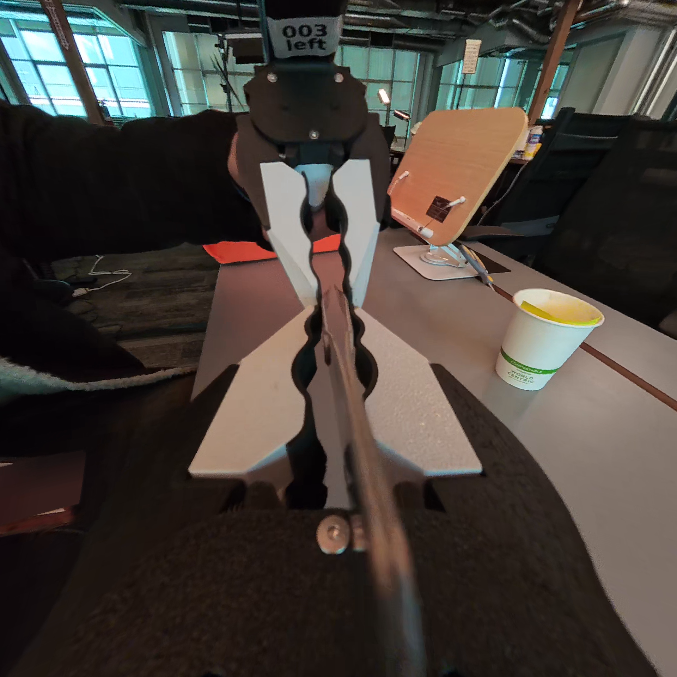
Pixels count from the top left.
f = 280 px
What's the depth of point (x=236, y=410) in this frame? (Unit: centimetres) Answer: 8 centimetres.
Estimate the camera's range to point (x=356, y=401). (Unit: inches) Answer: 4 inches.
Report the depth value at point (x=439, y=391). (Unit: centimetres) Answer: 8 centimetres.
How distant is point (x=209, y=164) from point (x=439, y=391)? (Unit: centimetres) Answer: 29 centimetres.
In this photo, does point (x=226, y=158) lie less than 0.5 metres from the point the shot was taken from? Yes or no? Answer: Yes.
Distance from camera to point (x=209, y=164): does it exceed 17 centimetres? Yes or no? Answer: Yes.
